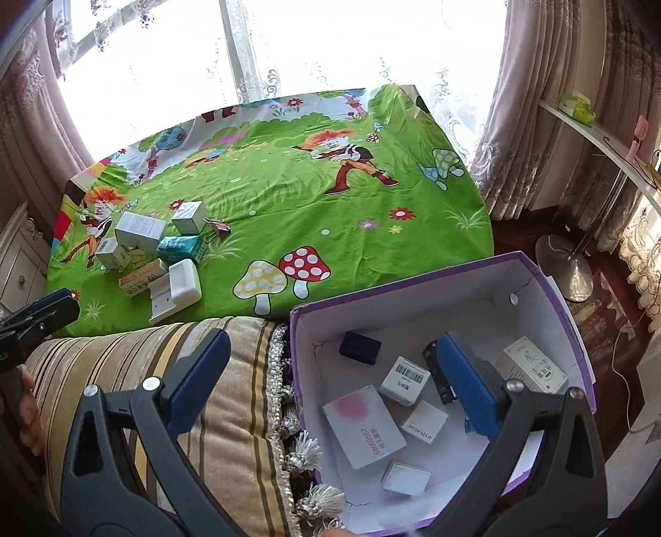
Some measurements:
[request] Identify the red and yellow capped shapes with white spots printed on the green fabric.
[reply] cartoon mushrooms
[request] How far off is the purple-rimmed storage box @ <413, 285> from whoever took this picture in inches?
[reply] 10.5 in
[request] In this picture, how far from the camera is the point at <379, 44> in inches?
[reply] 22.3 in
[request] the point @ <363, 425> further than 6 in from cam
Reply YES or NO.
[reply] YES
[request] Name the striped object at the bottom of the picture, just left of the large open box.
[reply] tasseled cushion
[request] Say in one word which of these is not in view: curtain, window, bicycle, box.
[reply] bicycle
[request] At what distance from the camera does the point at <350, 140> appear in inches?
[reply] 19.6 in
